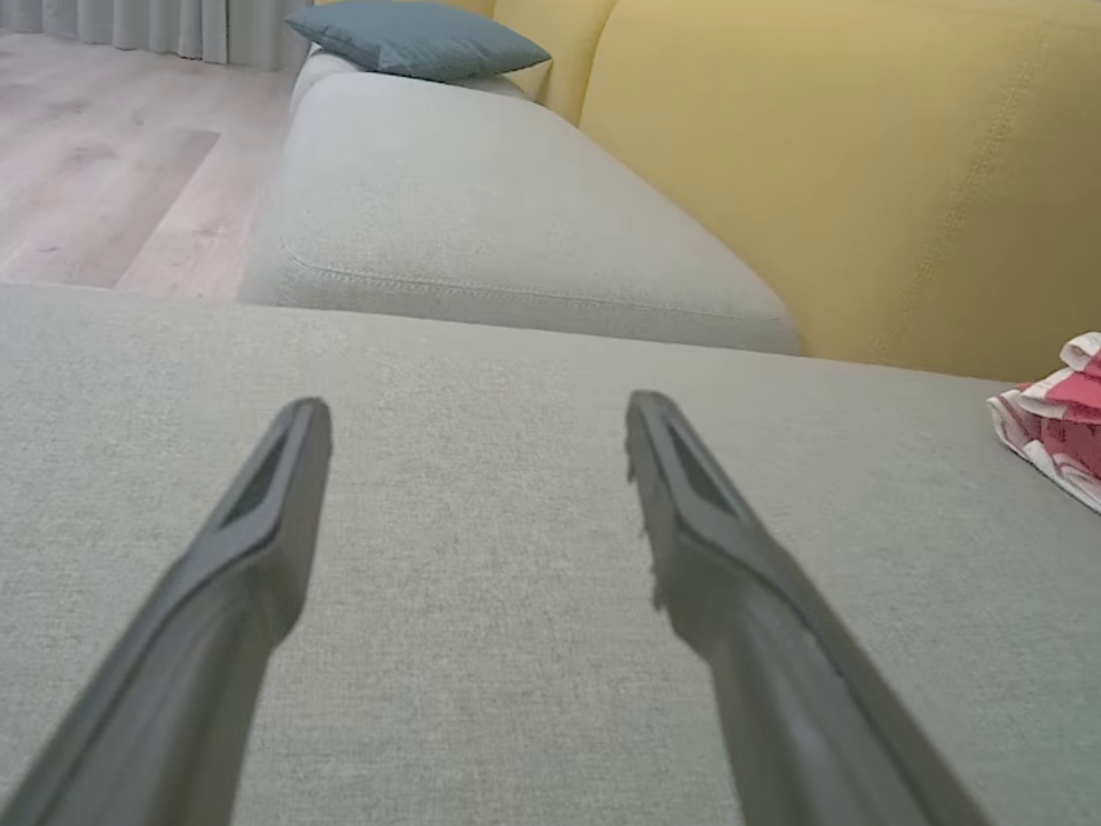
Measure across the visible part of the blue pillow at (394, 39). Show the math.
Real size ≈ 56.8 cm
Edge pixels: (304, 35), (541, 46)
Size in pixels = √((541 − 304)² + (46 − 35)²) = 237 px
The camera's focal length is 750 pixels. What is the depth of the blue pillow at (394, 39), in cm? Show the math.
Distance = focal length × real size ÷ size in pixels = 750 × 56.8 ÷ 237 = 179.7 cm
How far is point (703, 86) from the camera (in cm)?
112.7
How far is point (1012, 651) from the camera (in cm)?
30.0
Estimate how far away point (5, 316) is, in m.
0.42
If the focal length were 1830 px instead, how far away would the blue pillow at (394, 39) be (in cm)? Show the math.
Distance = focal length × real size ÷ size in pixels = 1830 × 56.8 ÷ 237 = 438.6 cm
